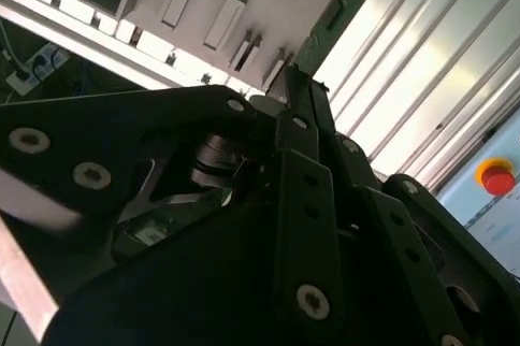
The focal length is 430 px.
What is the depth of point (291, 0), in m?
0.38
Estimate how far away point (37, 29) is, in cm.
41.7
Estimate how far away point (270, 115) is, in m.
0.13
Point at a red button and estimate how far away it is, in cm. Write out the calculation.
Location: (496, 178)
Edges: (498, 166), (498, 195)
Apparent span = 195 − 166 = 29 px
Actual span ≈ 2.9 cm
Depth = focal length × actual span / apparent span = 430 × 2.9 / 29 = 43.0 cm
